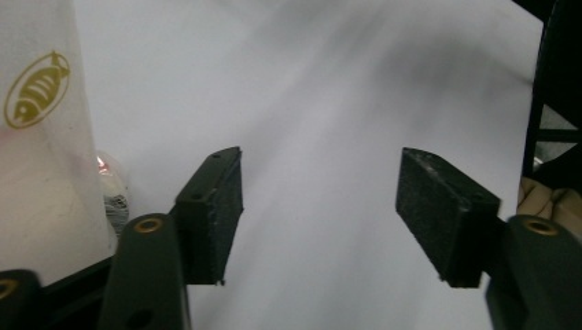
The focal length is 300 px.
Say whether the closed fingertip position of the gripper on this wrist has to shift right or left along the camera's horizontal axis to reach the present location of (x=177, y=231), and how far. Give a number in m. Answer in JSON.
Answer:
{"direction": "left", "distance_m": 0.036}

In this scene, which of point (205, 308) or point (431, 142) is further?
point (431, 142)

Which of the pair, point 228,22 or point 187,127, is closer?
point 187,127

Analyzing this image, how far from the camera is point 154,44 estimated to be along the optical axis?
206mm

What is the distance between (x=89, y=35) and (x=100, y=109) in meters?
0.058

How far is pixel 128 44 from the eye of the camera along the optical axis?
20.0 centimetres

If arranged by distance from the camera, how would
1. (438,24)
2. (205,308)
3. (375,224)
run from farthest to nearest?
(438,24) → (375,224) → (205,308)

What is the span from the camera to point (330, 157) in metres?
0.210

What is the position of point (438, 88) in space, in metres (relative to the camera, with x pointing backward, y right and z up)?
(-0.270, 0.134, 0.070)

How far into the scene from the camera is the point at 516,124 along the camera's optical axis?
0.924ft

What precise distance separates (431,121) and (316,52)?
11.3 cm

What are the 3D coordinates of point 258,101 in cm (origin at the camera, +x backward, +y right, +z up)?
(-21.2, -2.3, 4.5)

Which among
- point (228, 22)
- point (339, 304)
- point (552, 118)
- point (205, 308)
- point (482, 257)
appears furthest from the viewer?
point (552, 118)

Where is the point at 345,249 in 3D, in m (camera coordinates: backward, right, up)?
(-0.188, 0.034, -0.053)

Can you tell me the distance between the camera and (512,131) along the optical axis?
0.906 feet

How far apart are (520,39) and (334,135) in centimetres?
29.0

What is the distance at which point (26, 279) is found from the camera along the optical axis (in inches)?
2.14

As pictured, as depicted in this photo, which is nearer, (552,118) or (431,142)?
(431,142)

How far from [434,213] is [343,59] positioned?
197 millimetres

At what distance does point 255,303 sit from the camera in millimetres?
161

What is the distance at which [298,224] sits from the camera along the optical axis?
18.5cm

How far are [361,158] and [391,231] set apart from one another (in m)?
0.055

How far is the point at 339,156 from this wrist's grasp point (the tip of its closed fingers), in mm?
105

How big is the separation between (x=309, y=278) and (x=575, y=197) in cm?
34.2

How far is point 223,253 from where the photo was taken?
0.079 m

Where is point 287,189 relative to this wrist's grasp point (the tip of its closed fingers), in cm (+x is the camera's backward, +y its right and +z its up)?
(-8.0, -1.2, -1.3)

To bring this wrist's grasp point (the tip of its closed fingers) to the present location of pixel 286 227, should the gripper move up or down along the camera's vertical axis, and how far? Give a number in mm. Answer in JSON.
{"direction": "down", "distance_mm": 36}
